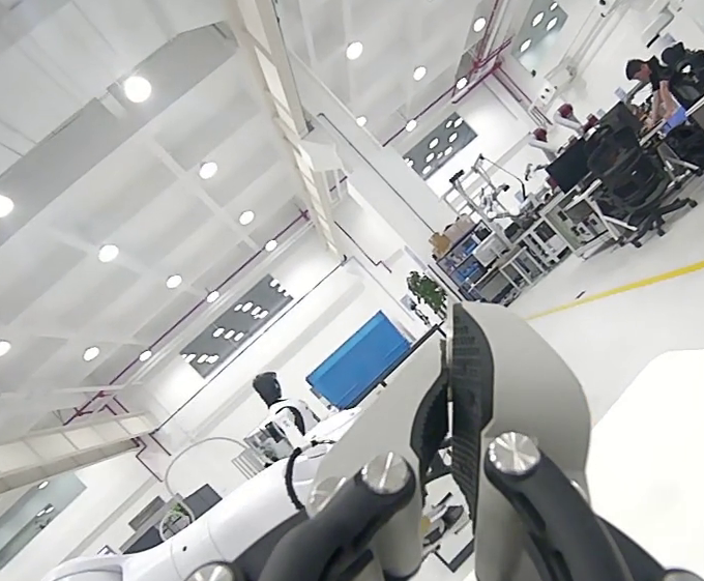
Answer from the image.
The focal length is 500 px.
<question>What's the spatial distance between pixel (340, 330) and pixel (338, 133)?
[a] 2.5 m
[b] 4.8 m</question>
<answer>a</answer>
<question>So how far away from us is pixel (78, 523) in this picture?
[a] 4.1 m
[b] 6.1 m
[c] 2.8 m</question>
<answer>b</answer>
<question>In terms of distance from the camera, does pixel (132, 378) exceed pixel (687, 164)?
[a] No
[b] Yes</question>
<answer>b</answer>
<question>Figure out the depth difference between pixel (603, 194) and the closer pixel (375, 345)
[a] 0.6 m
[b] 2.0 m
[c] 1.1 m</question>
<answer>b</answer>
